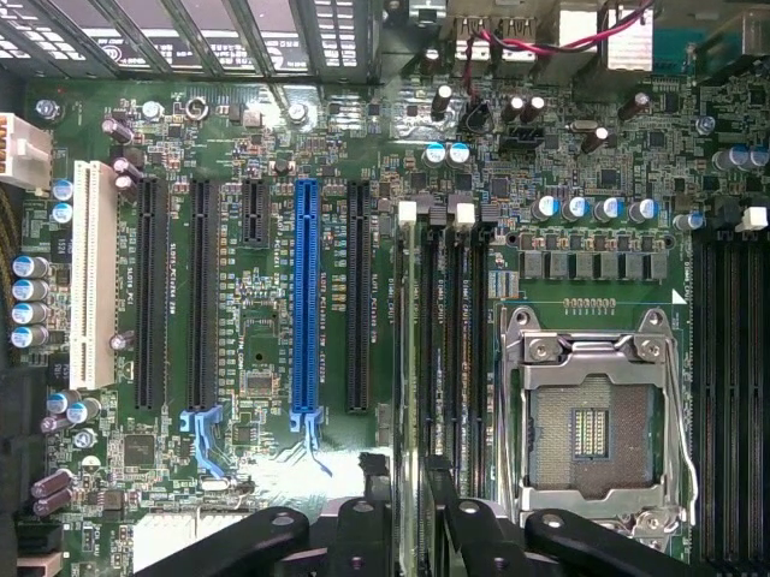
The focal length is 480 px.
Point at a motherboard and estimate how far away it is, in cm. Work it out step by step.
Position in the image: (259, 325)
Edge pixels: (26, 327), (691, 323)
Apparent span = √((691 - 26)² + (327 - 323)²) = 665 px
Physical span ≈ 26.8 cm
Distance = focal length · physical span / apparent span = 480 · 26.8 / 665 = 19.3 cm
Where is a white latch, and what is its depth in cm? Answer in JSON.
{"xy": [407, 212], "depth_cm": 17.5}
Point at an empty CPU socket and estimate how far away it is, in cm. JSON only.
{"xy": [598, 416], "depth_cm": 19.3}
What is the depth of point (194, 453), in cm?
18.9
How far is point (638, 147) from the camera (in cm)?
19.8
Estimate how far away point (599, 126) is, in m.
0.197
